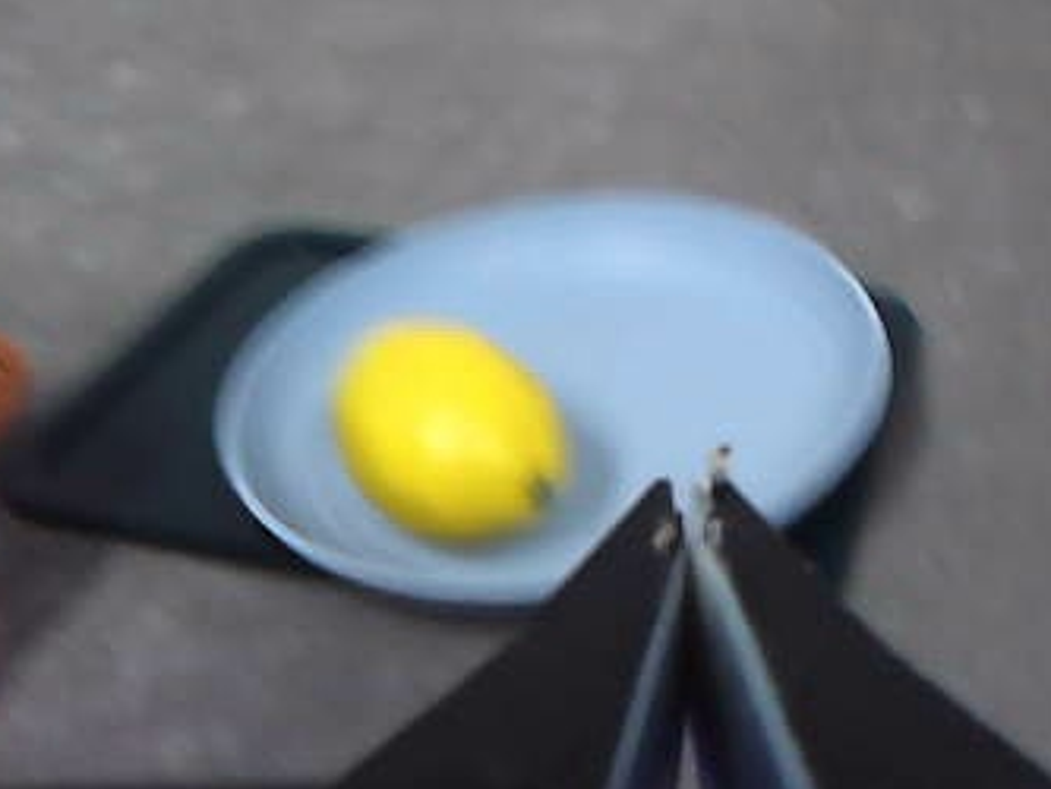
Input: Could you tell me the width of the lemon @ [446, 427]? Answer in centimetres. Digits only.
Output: 7.0
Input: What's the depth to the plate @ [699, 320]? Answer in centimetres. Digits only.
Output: 47.9
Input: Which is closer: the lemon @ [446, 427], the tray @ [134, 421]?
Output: lemon
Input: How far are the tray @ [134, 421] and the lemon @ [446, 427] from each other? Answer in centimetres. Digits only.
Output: 15.3
